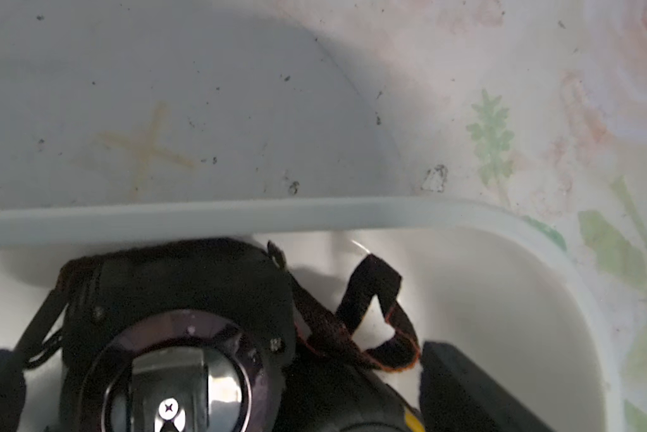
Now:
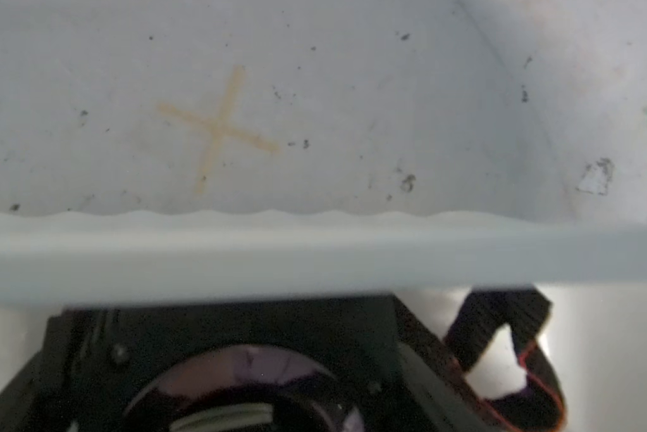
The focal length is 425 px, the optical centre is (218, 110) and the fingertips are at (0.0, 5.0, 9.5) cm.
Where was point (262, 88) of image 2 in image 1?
[180, 119]
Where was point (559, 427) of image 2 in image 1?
[414, 361]
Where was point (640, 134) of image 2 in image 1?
[466, 146]
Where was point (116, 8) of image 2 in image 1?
[66, 61]
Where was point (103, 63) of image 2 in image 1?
[56, 103]
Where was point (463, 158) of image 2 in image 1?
[335, 168]
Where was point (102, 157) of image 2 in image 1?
[56, 174]
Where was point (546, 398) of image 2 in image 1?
[405, 342]
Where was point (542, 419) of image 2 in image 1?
[404, 358]
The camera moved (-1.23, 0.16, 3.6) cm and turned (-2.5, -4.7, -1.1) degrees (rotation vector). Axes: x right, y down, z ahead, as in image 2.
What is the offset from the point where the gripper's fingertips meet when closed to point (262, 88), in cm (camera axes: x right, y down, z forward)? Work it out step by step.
In image 1: (180, 119)
Lens distortion: small
Corrected for the turn = (180, 119) rotated by (2.5, 4.7, 1.1) degrees = (215, 100)
Parallax in x = 215 - 262 = -47 px
Pixels from centre = 215 - 218 = -3 px
Depth = (focal length × move right - pixels from centre × move ahead) / parallax = (425 × (-1.23) - (-3) × 3.6) / (-47) = (-522.75 - (-10.8)) / (-47) = -511.95 / (-47) = 10.9 cm
Right of the camera = (x - centre x) × depth / focal length = (262 - 218) × 10.9 / 425 = 1.1 cm
Down from the camera = (y - centre y) × depth / focal length = (88 - 110) × 10.9 / 425 = -0.6 cm
From the fingertips = (right, down, depth) - fingertips = (1.1, -0.6, 10.9) - (0.0, 5.0, 9.5) = (1.1, -5.6, 1.4) cm
Would closing now pinch that exact spot? no
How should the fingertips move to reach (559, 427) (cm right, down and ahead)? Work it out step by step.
In image 1: (414, 361)
Lens distortion: small
Corrected for the turn = (414, 361) rotated by (2.5, 4.7, 1.1) degrees = (448, 350)
Parallax in x = 448 - 559 = -111 px
Pixels from centre = 448 - 218 = 230 px
Depth = (focal length × move right - pixels from centre × move ahead) / parallax = (425 × (-1.23) - 230 × 3.6) / (-111) = (-522.75 - 828) / (-111) = -1350.75 / (-111) = 12.2 cm
Right of the camera ≈ 9.9 cm
Down from the camera ≈ 8.5 cm
From the fingertips = (right, down, depth) - fingertips = (9.9, 8.5, 12.2) - (0.0, 5.0, 9.5) = (9.9, 3.5, 2.7) cm
Would closing now pinch that exact spot? no
